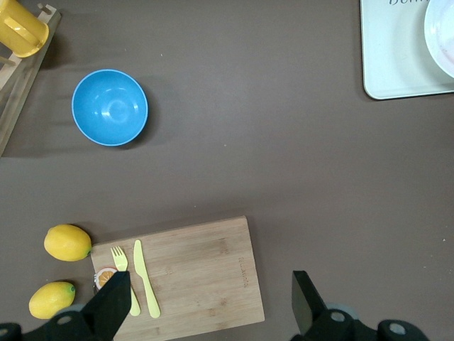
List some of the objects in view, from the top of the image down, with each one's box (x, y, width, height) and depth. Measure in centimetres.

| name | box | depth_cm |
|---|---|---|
| yellow mug | [0, 0, 49, 58] | 43.1 |
| white tray | [360, 0, 94, 99] | 54.9 |
| blue bowl | [72, 69, 76, 77] | 53.0 |
| wooden cutting board | [92, 217, 173, 124] | 57.4 |
| yellow lemon | [44, 224, 48, 37] | 51.6 |
| yellow knife | [133, 239, 27, 79] | 56.3 |
| yellow fork | [111, 247, 29, 69] | 55.8 |
| yellow lemon | [29, 282, 46, 37] | 53.3 |

